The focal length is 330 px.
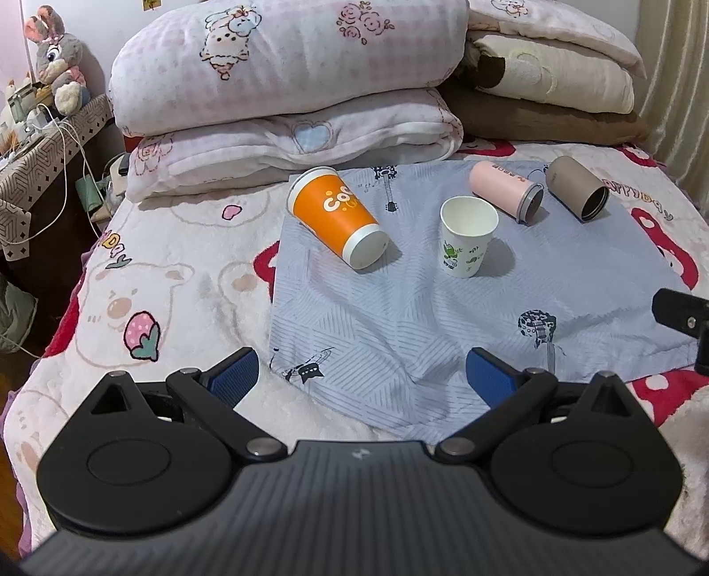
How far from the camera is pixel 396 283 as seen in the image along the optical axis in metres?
0.390

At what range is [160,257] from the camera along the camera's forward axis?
1.502 feet

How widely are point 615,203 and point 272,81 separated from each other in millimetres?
641

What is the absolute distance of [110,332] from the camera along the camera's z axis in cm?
35.6

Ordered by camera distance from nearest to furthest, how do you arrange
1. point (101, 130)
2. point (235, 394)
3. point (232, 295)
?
point (235, 394) < point (232, 295) < point (101, 130)

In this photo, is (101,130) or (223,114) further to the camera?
(101,130)

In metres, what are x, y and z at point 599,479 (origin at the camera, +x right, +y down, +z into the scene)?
(0.046, 0.039, 0.041)

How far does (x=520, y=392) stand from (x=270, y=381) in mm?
277

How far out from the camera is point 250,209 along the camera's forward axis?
0.523m

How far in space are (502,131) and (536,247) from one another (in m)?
0.364

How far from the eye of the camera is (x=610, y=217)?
1.488ft

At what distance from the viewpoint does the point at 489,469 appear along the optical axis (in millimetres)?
52

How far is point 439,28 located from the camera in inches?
15.81

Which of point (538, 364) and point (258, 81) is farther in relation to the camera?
point (258, 81)

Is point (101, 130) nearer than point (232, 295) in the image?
No

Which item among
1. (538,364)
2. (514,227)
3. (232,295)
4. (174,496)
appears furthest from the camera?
(514,227)

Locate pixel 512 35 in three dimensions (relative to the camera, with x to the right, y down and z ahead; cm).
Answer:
(32.8, -50.9, 50.7)

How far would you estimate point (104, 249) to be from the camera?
0.463m

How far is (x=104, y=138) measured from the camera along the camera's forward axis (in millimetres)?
908

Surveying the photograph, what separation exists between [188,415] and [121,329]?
15.68 inches

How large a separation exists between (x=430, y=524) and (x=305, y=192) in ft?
1.339

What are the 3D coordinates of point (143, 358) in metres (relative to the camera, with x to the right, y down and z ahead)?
(-0.267, 0.104, 0.339)

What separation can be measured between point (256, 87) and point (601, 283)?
576 mm
